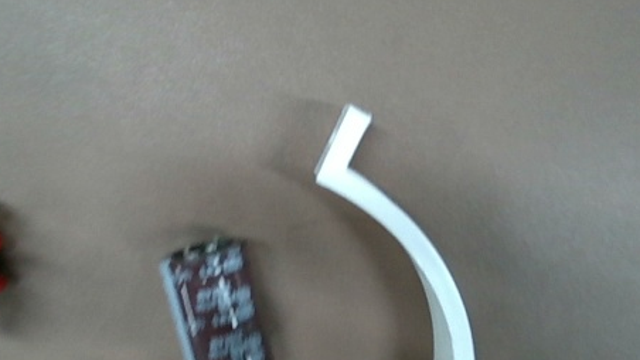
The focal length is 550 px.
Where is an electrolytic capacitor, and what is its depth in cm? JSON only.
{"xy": [208, 285], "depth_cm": 17.7}
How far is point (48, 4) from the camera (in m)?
0.182
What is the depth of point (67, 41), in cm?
18.5
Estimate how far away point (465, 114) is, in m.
0.189
